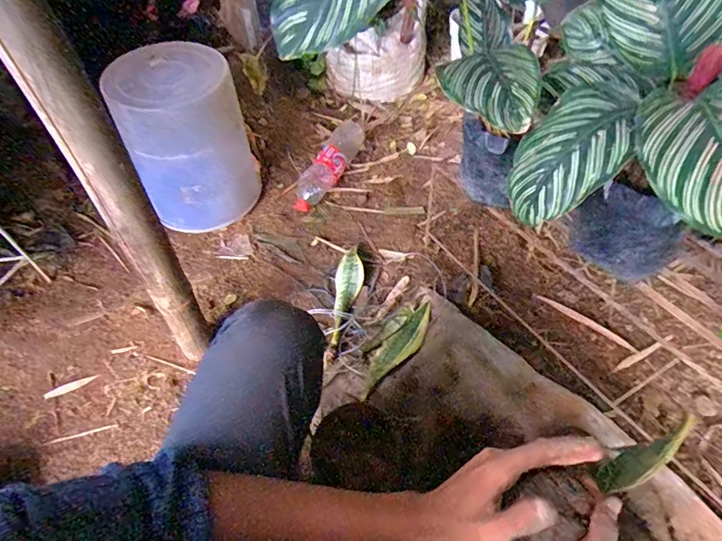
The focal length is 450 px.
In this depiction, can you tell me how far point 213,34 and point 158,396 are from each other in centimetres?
151.4

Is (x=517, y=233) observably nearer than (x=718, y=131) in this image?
No

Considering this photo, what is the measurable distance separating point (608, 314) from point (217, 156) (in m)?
0.95

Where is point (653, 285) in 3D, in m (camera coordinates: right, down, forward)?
(0.661, 0.033, 1.020)

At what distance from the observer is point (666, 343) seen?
93.5 centimetres

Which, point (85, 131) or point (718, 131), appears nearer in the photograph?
point (718, 131)

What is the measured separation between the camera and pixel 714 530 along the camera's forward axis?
726mm

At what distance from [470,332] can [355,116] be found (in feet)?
2.50

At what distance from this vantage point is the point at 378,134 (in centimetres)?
136.1

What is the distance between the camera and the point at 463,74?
57.8 cm

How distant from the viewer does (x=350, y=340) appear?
37.16 inches

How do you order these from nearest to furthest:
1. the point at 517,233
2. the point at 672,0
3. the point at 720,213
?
1. the point at 720,213
2. the point at 672,0
3. the point at 517,233

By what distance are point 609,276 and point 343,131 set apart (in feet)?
2.54

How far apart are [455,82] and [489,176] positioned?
0.20 m

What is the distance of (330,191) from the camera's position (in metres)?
1.23

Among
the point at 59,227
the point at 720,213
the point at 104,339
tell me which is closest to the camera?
the point at 720,213

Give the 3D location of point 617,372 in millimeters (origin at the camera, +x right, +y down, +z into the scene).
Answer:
(510, 203, 899)

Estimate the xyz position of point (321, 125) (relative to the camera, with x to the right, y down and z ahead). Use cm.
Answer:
(-11.9, -43.8, 136.9)

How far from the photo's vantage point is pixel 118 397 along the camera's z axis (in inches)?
35.75

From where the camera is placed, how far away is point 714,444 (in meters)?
0.81

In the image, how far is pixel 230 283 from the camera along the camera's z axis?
1.08 meters

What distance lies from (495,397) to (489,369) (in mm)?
62
